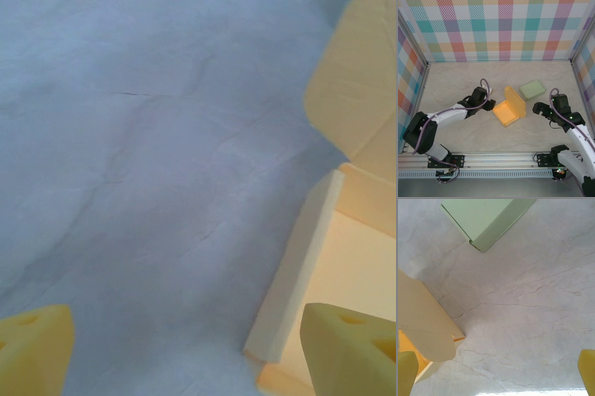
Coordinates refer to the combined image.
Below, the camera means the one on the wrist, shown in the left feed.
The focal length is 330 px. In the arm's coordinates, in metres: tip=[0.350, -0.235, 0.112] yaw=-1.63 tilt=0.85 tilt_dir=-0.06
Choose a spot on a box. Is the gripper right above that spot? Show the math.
Box: at (387, 272)
Spot straight below the gripper: (185, 328)
Gap right in the picture ≈ 0.116 m
Gap up in the picture ≈ 0.029 m
Picture right, in the arm's axes = (cos(yaw), sin(yaw)) = (cos(-1.63), sin(-1.63)) = (-0.059, -0.998)
Picture up, in the arm's axes = (-sin(yaw), cos(yaw)) = (0.998, -0.059)
Move = gap right · picture right + gap up · picture up = 0.116 · (-0.059, -0.998) + 0.029 · (0.998, -0.059) = (0.022, -0.117) m
Goal = tip + move = (0.350, -0.235) + (0.022, -0.117) = (0.372, -0.352) m
Distance to move = √(0.022² + (-0.117)²) = 0.119 m
Lined up (within 0.02 m)? 0.119 ≥ 0.02, so no
